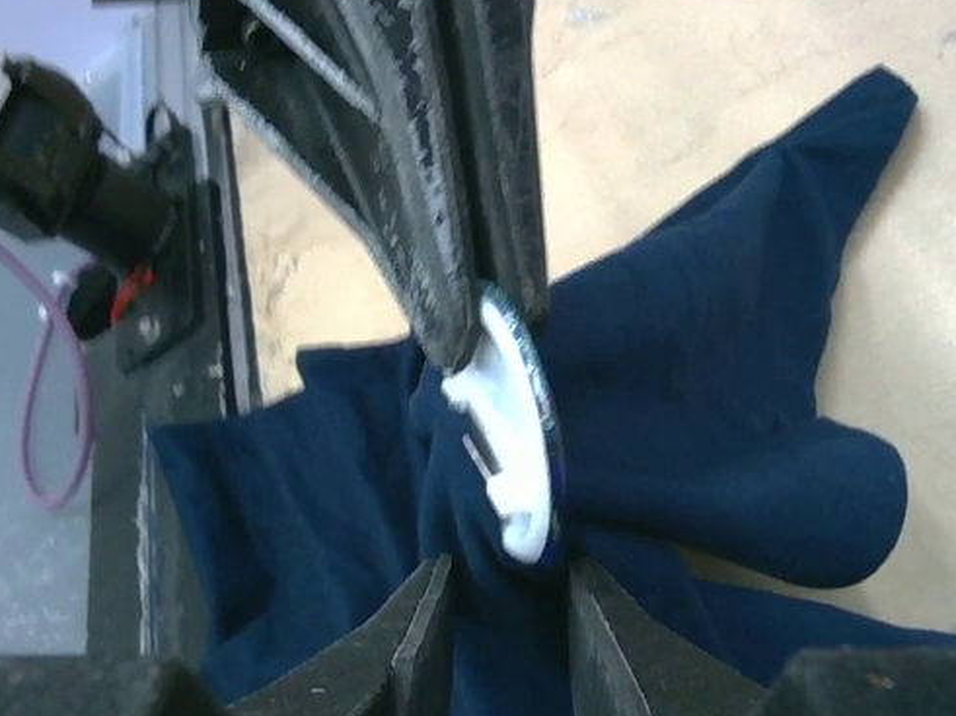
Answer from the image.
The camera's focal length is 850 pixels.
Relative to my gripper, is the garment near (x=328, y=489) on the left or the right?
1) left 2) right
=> 1
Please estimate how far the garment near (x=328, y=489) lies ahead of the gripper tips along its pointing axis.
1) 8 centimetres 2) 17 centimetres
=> 2
